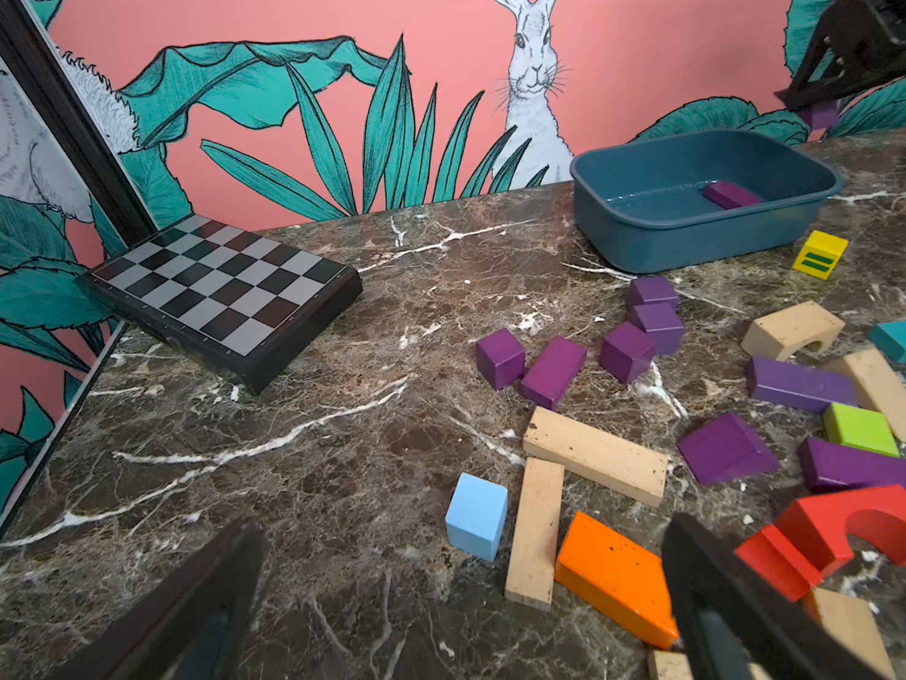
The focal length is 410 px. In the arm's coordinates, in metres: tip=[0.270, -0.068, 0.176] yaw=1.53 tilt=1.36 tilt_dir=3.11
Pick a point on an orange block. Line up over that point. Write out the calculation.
Orange block: pixel (606, 569)
Where the gripper would land: below the picture
Gap right in the picture ≈ 0.065 m
Gap up in the picture ≈ 0.040 m
Picture right, in the arm's axes = (cos(yaw), sin(yaw)) = (cos(1.53), sin(1.53)) = (0.041, 0.999)
Picture up, in the arm's axes = (-sin(yaw), cos(yaw)) = (-0.999, 0.041)
Move = gap right × picture right + gap up × picture up = 0.065 × (0.041, 0.999) + 0.040 × (-0.999, 0.041) = (-0.037, 0.067) m
New position = tip + move = (0.270, -0.068) + (-0.037, 0.067) = (0.233, -0.001) m
Distance to move = √((-0.037)² + 0.067²) = 0.077 m
Lined up already (within 0.02 m)? 0.077 ≥ 0.02, so no
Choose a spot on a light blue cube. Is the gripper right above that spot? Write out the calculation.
Light blue cube: pixel (476, 518)
Where the gripper would land: below the picture
Gap right in the picture ≈ 0.000 m
Gap up in the picture ≈ 0.065 m
Picture right, in the arm's axes = (cos(yaw), sin(yaw)) = (cos(1.53), sin(1.53)) = (0.041, 0.999)
Picture up, in the arm's axes = (-sin(yaw), cos(yaw)) = (-0.999, 0.041)
Move = gap right × picture right + gap up × picture up = 0.000 × (0.041, 0.999) + 0.065 × (-0.999, 0.041) = (-0.065, 0.003) m
New position = tip + move = (0.270, -0.068) + (-0.065, 0.003) = (0.205, -0.065) m
Distance to move = √((-0.065)² + 0.003²) = 0.065 m
Lined up (within 0.02 m)? 0.065 ≥ 0.02, so no
